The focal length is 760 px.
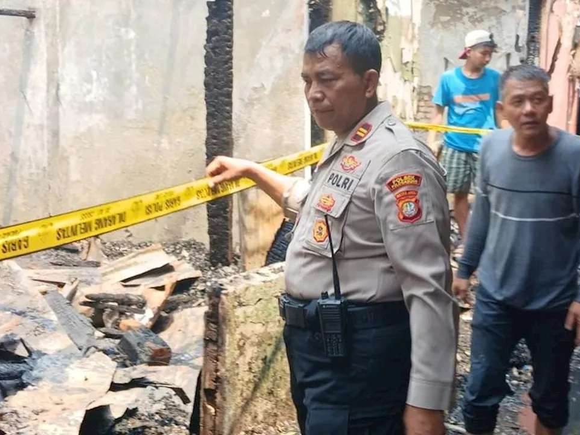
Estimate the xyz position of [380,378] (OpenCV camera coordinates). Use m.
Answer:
(0.24, 0.43, 2.04)

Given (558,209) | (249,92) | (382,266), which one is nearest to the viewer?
(382,266)

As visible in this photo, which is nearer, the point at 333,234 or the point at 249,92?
the point at 333,234

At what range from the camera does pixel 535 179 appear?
3.16 m

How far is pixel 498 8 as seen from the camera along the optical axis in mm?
10736

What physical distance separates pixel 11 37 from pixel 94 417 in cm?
623

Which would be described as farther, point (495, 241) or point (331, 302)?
point (495, 241)

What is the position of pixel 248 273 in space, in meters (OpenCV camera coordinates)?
(-0.20, 0.28, 3.71)

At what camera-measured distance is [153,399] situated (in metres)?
4.08

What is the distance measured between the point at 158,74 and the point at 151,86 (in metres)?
0.15

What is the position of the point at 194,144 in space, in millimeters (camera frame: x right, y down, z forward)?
(-1059, -810, 8440)

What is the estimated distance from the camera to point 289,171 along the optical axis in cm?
493

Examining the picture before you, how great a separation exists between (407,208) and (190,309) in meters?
4.11

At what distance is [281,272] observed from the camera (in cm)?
387

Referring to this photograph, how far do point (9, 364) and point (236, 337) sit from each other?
52.9 inches

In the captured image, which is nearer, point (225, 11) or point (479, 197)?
point (479, 197)

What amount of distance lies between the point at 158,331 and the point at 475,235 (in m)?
2.92

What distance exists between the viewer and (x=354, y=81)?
206 cm

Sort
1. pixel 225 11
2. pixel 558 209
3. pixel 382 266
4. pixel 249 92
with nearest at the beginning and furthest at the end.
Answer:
pixel 382 266
pixel 558 209
pixel 225 11
pixel 249 92

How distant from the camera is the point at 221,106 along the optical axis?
251 inches

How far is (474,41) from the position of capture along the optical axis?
642 cm

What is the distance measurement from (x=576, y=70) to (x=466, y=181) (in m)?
3.72

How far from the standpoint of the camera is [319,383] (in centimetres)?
213
